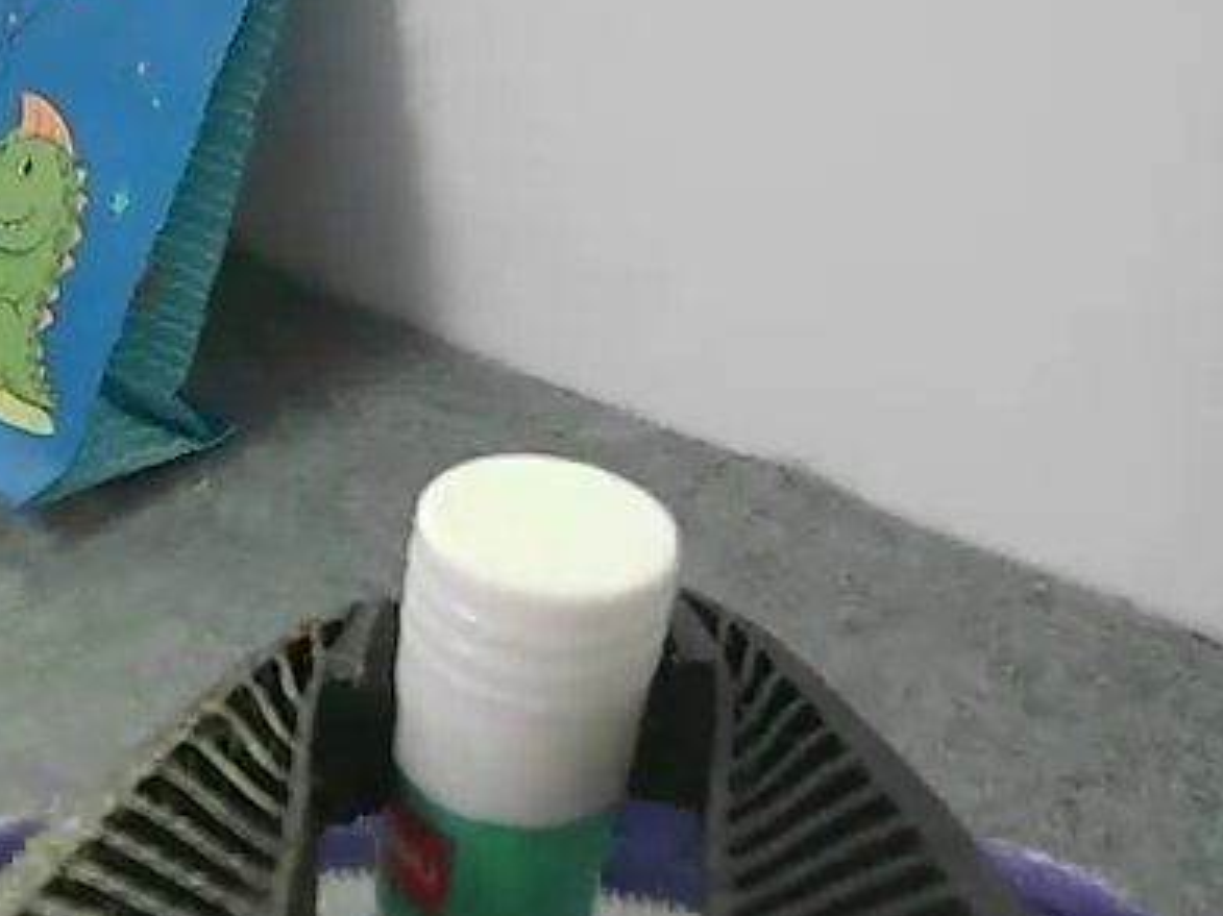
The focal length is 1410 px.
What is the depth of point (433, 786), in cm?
11.7
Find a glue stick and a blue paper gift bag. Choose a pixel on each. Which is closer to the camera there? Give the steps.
Glue stick: at (545, 564), depth ≈ 11.0 cm
Blue paper gift bag: at (29, 167), depth ≈ 49.8 cm
Compare the depths: 11.0 < 49.8
Closer: glue stick
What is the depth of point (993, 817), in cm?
36.5
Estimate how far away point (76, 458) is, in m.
0.467
